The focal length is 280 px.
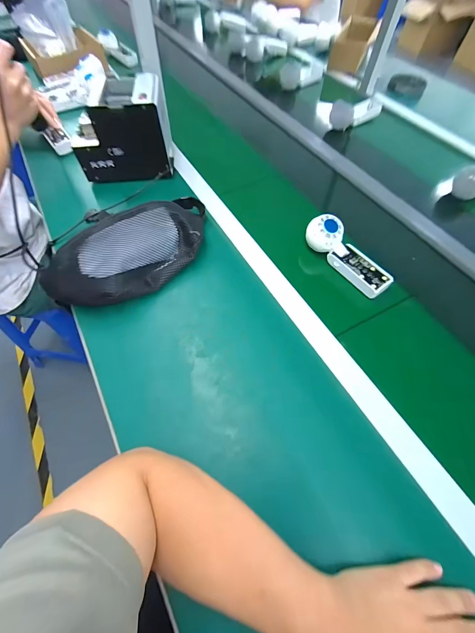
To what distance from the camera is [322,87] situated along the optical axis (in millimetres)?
947

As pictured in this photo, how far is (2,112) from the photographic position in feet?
1.597

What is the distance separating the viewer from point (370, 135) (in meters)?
0.856

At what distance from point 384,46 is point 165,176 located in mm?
712

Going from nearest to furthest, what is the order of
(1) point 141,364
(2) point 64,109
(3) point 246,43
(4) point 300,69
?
1. (1) point 141,364
2. (2) point 64,109
3. (4) point 300,69
4. (3) point 246,43

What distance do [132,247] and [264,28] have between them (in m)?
1.209

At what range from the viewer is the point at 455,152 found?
0.694 metres

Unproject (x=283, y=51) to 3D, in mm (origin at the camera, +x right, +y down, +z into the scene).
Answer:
(160, -936, 993)

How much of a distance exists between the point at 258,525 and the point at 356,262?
409 millimetres

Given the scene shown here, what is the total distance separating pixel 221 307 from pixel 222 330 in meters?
0.041

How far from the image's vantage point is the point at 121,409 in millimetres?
368

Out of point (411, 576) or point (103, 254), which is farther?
point (103, 254)

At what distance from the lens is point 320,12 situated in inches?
48.94

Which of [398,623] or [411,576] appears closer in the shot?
[398,623]

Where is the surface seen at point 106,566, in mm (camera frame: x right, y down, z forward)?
(-82, 157, 171)

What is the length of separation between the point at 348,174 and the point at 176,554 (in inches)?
29.37

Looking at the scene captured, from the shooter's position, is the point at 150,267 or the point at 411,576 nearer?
the point at 411,576

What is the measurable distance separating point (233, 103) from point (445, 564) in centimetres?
114.7

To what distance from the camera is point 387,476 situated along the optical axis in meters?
0.327

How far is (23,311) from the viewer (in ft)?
2.452

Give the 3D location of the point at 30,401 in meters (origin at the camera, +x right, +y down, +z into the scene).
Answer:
(-0.823, 0.338, 1.091)

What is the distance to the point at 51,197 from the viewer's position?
1.922ft

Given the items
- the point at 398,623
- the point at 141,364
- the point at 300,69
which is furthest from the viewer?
the point at 300,69
